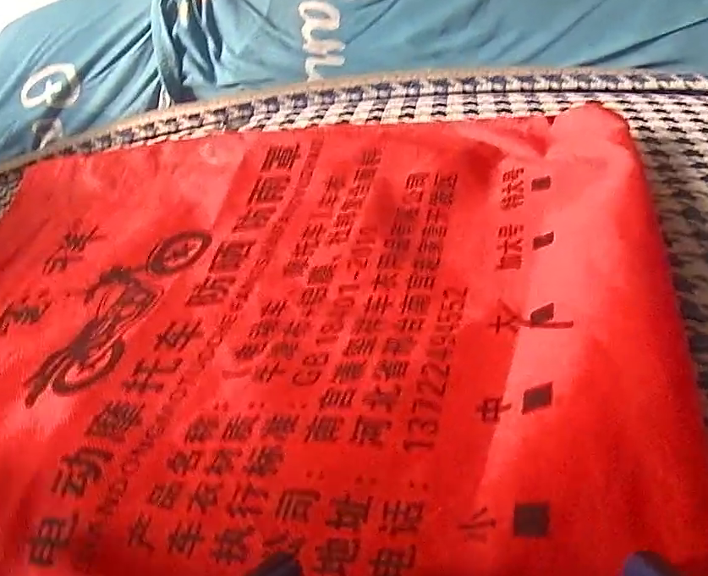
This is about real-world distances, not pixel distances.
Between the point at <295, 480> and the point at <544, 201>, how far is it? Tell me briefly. About 21.2 centimetres.
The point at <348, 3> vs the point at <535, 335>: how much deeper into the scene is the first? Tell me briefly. The point at <348, 3> sits 32.1 centimetres further back.
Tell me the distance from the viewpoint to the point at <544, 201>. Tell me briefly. Maybe 33.4 centimetres.
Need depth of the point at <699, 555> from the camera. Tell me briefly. About 14.5 centimetres from the camera.
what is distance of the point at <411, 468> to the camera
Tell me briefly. Roughly 19.9 centimetres.
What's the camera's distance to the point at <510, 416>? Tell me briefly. It's roughly 20.9 centimetres from the lens.
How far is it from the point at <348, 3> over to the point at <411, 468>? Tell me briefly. About 49.2 centimetres apart.
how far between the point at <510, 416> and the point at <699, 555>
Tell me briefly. Looks like 8.2 centimetres.
